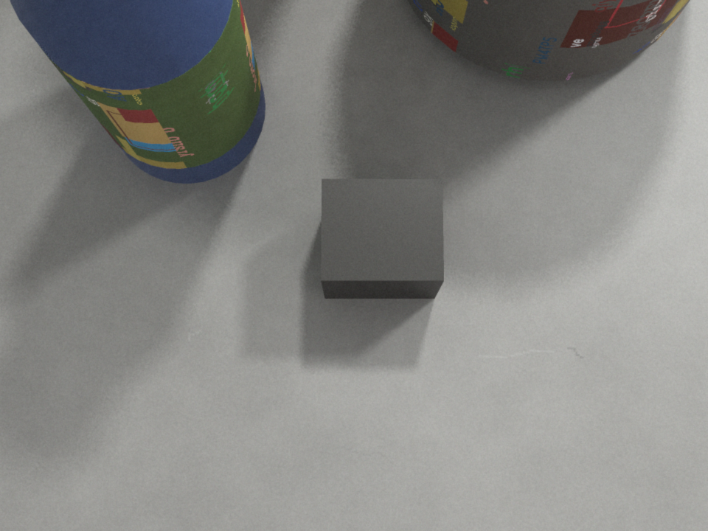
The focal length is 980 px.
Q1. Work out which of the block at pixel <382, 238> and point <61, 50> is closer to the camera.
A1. point <61, 50>

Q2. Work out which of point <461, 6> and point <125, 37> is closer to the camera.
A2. point <125, 37>

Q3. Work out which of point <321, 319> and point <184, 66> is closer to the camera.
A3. point <184, 66>

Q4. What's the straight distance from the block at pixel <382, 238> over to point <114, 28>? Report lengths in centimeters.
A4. 8.5 cm

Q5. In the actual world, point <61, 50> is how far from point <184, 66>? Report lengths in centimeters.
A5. 2.4 cm

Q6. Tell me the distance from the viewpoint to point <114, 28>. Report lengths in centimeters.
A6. 17.8 cm

